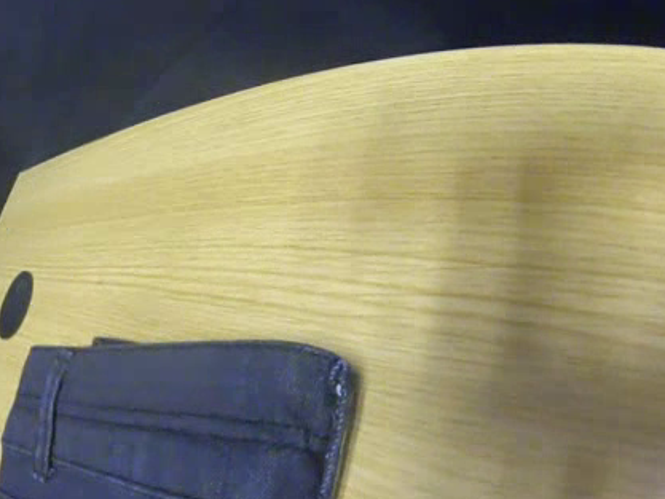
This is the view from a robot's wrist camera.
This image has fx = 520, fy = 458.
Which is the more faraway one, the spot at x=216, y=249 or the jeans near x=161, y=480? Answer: The spot at x=216, y=249.
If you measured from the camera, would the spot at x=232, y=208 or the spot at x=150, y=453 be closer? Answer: The spot at x=150, y=453.
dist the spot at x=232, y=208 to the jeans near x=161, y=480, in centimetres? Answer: 12.5 cm.
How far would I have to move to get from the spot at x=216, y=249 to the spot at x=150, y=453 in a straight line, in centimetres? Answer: 9.4 cm.
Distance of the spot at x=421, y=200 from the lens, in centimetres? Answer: 15.5 cm.
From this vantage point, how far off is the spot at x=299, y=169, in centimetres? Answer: 19.5 cm.
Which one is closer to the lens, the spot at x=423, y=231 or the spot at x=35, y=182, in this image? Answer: The spot at x=423, y=231.
